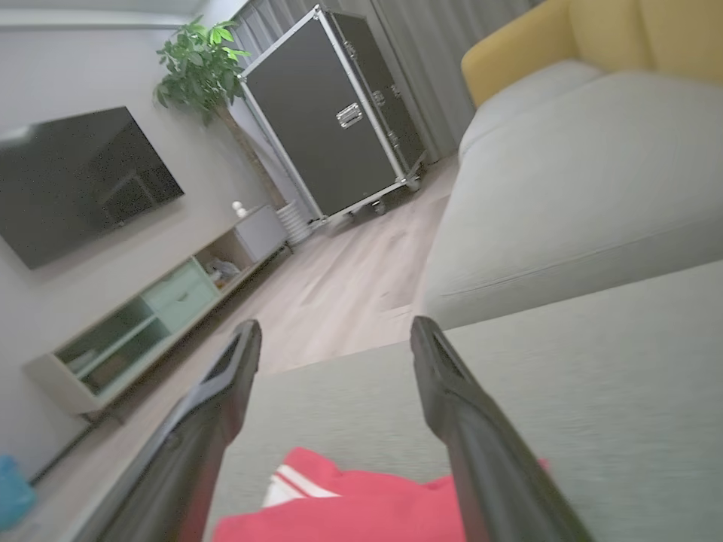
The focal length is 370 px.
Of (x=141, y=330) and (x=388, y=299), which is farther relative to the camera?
(x=141, y=330)

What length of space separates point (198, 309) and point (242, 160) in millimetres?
1792

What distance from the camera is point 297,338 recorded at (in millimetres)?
1557

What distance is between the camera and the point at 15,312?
5.492 feet

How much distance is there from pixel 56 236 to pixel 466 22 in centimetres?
319.7

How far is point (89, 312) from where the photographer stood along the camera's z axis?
195.3cm

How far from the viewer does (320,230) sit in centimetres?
343.7

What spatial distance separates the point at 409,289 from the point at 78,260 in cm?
189.4

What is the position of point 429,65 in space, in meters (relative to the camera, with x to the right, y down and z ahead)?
(0.550, -1.686, 3.221)

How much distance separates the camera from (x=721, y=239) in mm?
405

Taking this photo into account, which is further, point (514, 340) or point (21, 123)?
point (21, 123)

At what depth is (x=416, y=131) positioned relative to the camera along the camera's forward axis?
10.660 feet

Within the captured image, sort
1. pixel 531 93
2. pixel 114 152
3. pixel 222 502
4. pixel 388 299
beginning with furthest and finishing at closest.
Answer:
pixel 114 152, pixel 531 93, pixel 388 299, pixel 222 502

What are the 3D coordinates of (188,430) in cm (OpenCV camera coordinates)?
(-3.3, 3.1, 6.6)

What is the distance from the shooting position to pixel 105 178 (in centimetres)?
222.5

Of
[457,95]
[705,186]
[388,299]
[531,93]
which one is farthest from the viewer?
[457,95]

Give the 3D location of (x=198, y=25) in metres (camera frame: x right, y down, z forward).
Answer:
(-1.275, -1.917, 2.912)

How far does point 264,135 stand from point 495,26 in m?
2.190

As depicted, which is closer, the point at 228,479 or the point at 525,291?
the point at 228,479

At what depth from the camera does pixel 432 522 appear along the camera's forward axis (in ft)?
0.579

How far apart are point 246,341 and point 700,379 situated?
9.91 inches

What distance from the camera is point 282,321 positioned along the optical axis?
1831 mm

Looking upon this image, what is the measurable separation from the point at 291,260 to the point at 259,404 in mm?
2578
